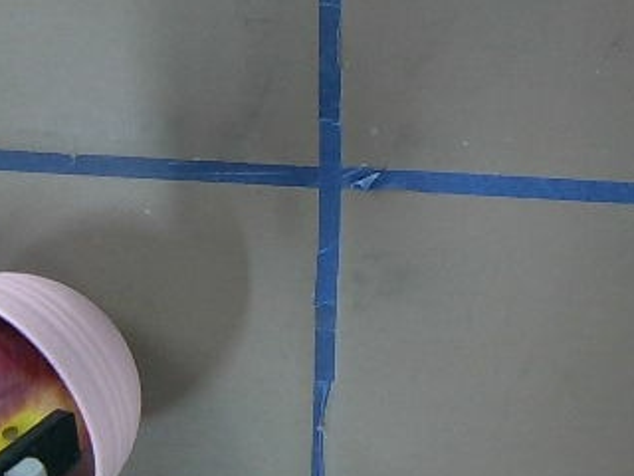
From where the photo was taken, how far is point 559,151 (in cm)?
39.8

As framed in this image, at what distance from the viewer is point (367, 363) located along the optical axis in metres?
0.44

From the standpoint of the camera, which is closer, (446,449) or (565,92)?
(565,92)

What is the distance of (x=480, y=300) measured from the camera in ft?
1.39

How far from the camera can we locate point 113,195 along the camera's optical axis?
438 mm

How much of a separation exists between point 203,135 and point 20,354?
12.0 cm

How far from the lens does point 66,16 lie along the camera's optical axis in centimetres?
41.8

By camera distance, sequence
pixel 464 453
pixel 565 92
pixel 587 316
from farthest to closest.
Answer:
pixel 464 453
pixel 587 316
pixel 565 92

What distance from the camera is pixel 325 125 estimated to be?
0.41m

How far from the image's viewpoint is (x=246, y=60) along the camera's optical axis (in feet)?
1.34

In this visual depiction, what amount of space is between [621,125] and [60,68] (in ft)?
0.82

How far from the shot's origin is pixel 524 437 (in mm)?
439

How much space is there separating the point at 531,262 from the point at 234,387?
15.6cm

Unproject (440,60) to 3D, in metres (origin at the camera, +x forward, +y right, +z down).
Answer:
(0.395, 0.054, -0.077)

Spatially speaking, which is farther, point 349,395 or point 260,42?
point 349,395

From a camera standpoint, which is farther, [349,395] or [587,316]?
[349,395]

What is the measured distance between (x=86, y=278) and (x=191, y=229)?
5.8 centimetres

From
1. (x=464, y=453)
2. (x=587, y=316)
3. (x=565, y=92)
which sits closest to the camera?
(x=565, y=92)

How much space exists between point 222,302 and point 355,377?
0.07 metres

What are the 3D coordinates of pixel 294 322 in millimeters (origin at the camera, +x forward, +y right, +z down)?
(442, -10, 40)

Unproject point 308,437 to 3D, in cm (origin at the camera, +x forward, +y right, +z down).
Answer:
(45.8, -0.4, 9.8)

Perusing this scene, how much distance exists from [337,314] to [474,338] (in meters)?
0.07

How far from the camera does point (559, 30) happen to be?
383 millimetres
